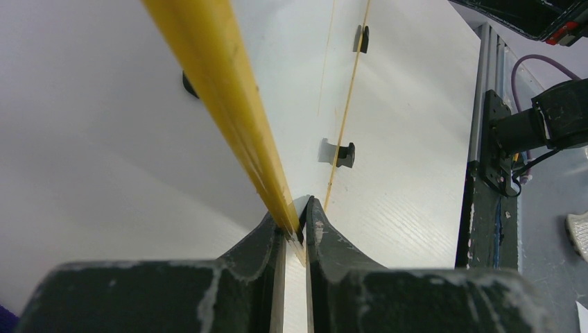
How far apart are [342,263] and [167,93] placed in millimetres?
216

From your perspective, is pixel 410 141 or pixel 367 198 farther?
pixel 410 141

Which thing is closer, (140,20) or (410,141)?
(140,20)

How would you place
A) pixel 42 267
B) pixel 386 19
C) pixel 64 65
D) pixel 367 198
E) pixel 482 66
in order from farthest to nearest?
pixel 482 66 > pixel 386 19 > pixel 367 198 > pixel 64 65 > pixel 42 267

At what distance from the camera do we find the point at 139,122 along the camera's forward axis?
220 mm

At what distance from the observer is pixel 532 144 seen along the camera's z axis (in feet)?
1.475

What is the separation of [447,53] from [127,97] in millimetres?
496

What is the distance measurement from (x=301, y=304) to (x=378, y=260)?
99mm

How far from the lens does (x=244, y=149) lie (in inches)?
2.65

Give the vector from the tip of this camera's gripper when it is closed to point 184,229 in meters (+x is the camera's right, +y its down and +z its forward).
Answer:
(-0.081, 0.026, 0.067)

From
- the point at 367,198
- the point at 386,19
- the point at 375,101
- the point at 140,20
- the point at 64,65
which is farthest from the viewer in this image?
the point at 386,19

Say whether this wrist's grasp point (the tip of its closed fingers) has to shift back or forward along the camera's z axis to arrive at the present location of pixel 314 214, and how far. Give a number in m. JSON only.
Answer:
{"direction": "back", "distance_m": 0.033}

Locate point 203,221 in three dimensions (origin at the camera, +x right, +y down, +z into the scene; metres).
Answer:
(-0.071, 0.041, 0.225)

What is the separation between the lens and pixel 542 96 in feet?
1.390

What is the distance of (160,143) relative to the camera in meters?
0.223

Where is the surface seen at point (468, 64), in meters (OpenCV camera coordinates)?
(0.308, -0.186, 0.539)

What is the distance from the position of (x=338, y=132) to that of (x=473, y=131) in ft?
0.936

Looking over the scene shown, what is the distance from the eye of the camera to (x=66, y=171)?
7.44 inches

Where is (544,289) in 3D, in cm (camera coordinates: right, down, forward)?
(38.9, 19.3, 46.9)

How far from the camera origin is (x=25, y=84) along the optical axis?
190 millimetres

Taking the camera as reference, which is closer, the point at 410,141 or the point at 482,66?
the point at 410,141

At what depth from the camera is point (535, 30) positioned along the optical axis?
0.224 m

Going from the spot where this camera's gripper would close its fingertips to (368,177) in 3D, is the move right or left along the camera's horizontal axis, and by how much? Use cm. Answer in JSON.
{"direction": "right", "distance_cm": 7.8}

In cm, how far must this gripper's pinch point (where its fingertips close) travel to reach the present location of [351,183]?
17.4

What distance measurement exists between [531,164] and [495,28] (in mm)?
336

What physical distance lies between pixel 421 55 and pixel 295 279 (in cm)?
38.6

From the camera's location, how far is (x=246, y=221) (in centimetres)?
24.2
